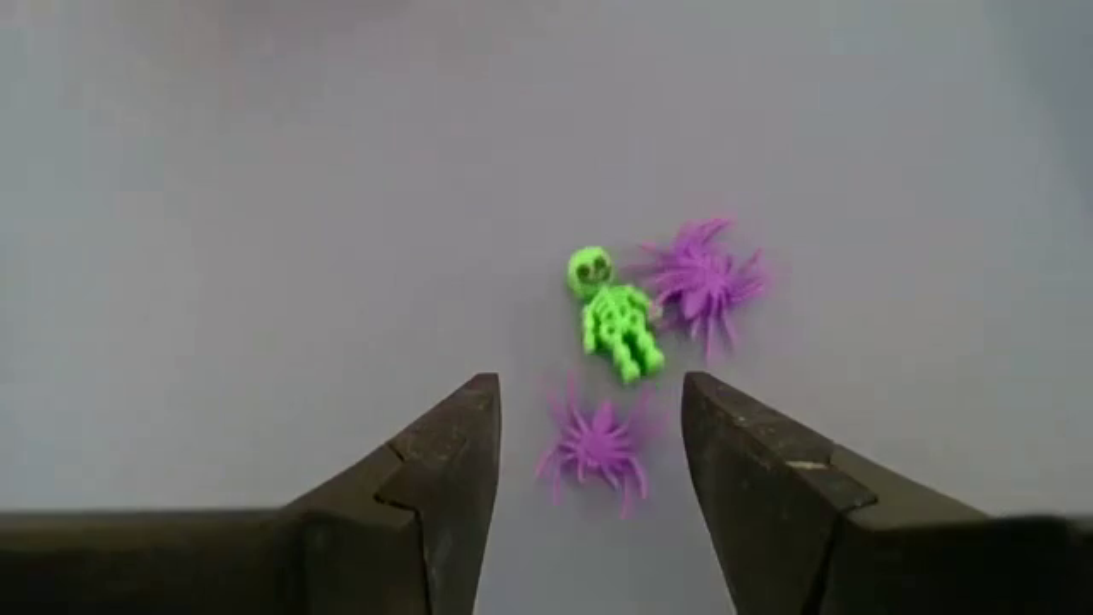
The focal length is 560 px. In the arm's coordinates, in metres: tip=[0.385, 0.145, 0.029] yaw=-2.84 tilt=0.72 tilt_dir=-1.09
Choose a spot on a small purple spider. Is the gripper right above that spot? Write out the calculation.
Small purple spider: pixel (598, 445)
Where the gripper would land: (609, 422)
Offset right in the picture ≈ -0.003 m
Offset up in the picture ≈ -0.005 m
Picture right, in the arm's axes = (cos(yaw), sin(yaw)) = (cos(-2.84), sin(-2.84)) = (-0.955, -0.297)
Picture up, in the arm's axes = (-sin(yaw), cos(yaw)) = (0.297, -0.955)
Move = offset right × picture right + offset up × picture up = -0.003 × (-0.955, -0.297) + (-0.005) × (0.297, -0.955) = (0.001, 0.006) m
Target = tip + move = (0.385, 0.145) + (0.001, 0.006) = (0.386, 0.151) m
Distance to move = √(0.001² + 0.006²) = 0.006 m
Lined up (within 0.02 m)? 0.006 < 0.02, so yes
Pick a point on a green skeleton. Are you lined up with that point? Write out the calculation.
Green skeleton: pixel (617, 310)
Where the gripper would land: (609, 422)
Offset right in the picture ≈ 0.003 m
Offset up in the picture ≈ 0.026 m
Picture right, in the arm's axes = (cos(yaw), sin(yaw)) = (cos(-2.84), sin(-2.84)) = (-0.955, -0.297)
Picture up, in the arm's axes = (-sin(yaw), cos(yaw)) = (0.297, -0.955)
Move = offset right × picture right + offset up × picture up = 0.003 × (-0.955, -0.297) + 0.026 × (0.297, -0.955) = (0.005, -0.026) m
Target = tip + move = (0.385, 0.145) + (0.005, -0.026) = (0.390, 0.119) m
Distance to move = √(0.005² + (-0.026)²) = 0.026 m
Lined up (within 0.02 m)? 0.026 ≥ 0.02, so no
